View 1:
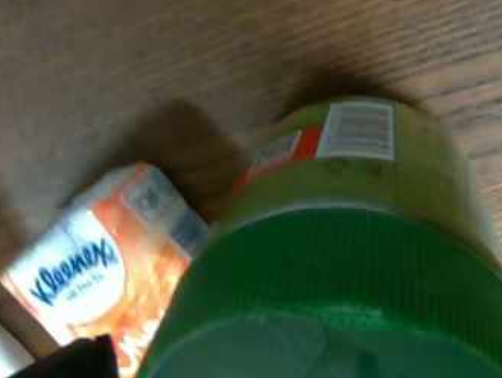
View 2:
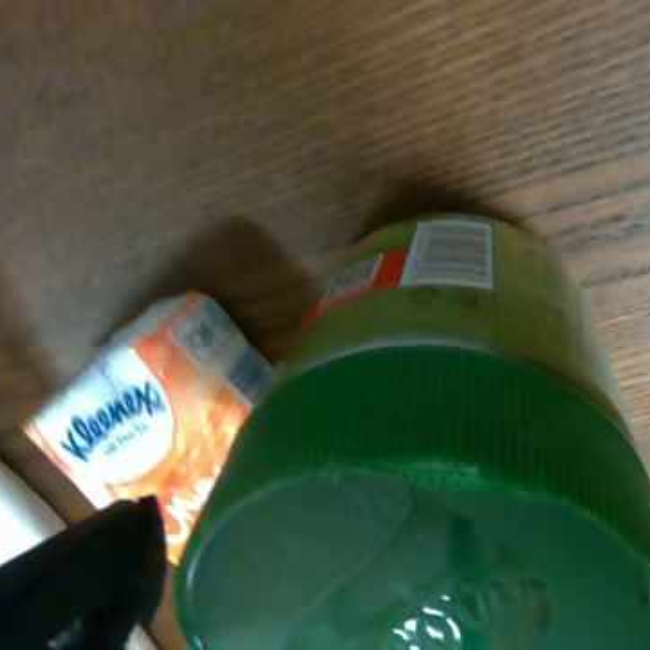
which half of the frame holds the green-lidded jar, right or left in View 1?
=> Right
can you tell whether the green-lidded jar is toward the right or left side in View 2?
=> Right
